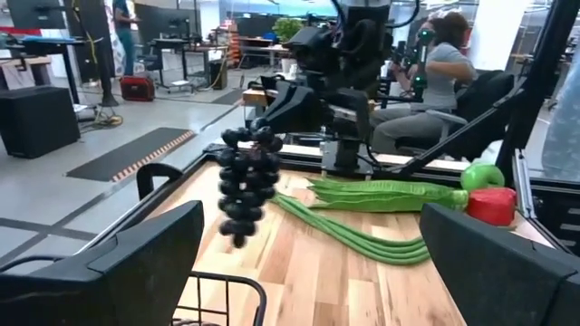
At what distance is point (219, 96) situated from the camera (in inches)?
205.69

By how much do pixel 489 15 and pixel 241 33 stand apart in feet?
12.062

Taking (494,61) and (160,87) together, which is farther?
(160,87)

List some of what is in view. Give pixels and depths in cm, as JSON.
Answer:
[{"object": "table", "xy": [299, 263], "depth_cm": 44.3}]

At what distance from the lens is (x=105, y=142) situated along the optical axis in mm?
3156

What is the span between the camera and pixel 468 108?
6.171 ft

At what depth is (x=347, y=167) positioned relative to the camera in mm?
717

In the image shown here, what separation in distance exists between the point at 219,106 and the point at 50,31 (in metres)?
2.207

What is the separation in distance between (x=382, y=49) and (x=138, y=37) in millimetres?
5369

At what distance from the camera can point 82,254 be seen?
0.066 metres

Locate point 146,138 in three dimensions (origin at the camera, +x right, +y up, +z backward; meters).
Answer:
(-1.670, 0.313, -3.353)

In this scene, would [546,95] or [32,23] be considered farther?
[32,23]

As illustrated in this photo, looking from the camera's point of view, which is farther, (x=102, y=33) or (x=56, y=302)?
(x=102, y=33)

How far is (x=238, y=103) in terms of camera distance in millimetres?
4912

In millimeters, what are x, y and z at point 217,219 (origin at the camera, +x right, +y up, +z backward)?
(-135, -99, -534)

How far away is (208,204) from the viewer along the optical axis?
581mm

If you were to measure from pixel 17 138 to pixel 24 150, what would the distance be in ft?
0.404

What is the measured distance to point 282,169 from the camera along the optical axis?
740mm
